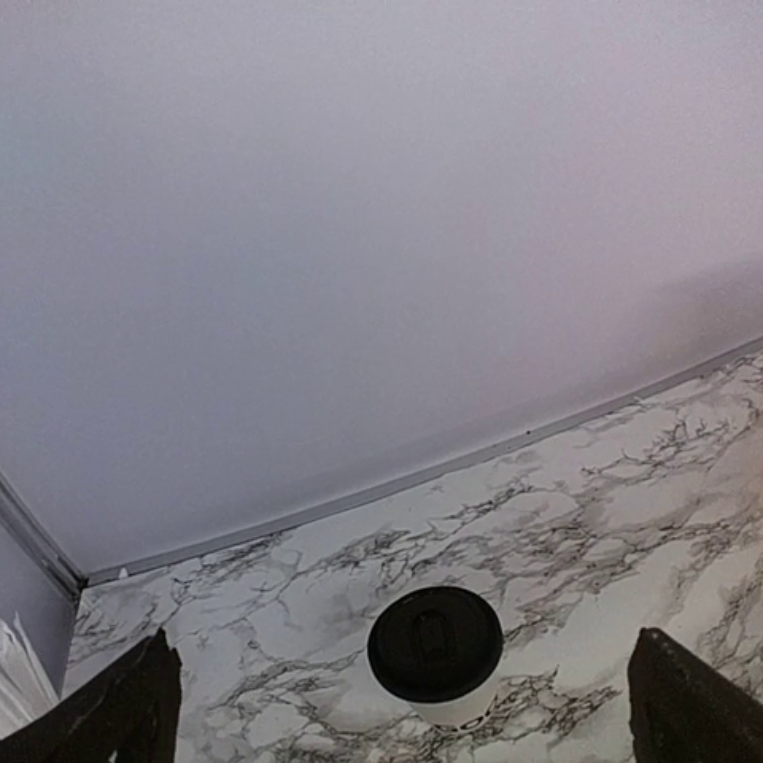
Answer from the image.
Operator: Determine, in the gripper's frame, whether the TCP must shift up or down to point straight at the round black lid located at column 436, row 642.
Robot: Go down.
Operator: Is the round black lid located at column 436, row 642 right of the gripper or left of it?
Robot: Confirmed: right.
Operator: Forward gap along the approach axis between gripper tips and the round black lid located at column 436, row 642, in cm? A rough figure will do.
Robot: Approx. 16 cm.
